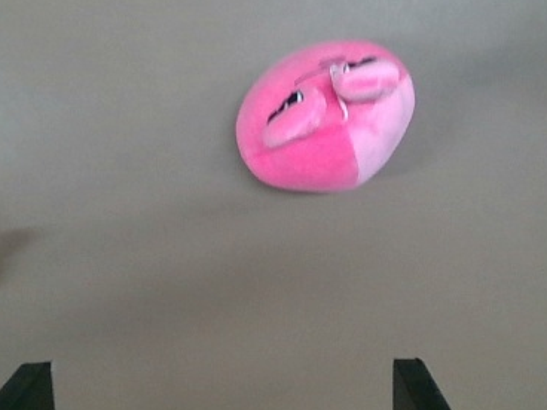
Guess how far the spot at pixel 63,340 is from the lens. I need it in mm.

744 millimetres.

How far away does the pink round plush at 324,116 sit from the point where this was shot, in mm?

517 millimetres.

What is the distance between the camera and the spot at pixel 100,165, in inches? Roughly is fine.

27 inches.

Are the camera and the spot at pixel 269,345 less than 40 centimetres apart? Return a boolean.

False

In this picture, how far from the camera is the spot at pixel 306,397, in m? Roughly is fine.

0.74 metres.

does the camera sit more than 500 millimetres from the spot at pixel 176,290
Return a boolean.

True

